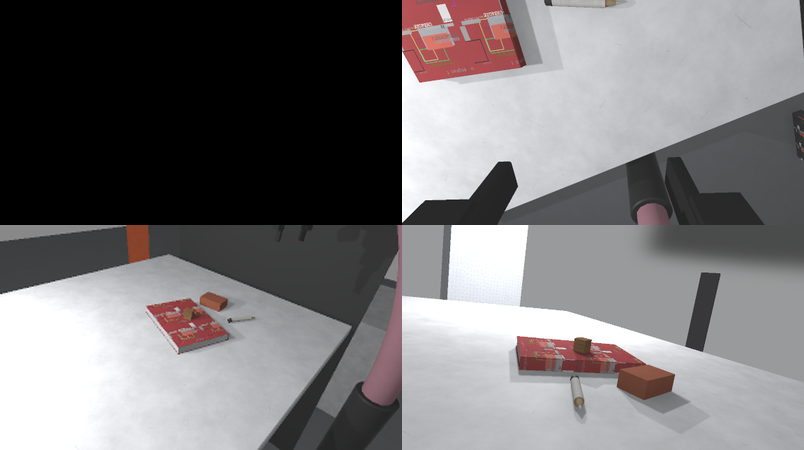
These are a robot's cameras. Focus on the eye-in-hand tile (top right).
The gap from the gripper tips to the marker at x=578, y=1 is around 27.2 cm.
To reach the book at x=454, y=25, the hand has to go left.
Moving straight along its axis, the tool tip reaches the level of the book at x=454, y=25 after 25.2 cm.
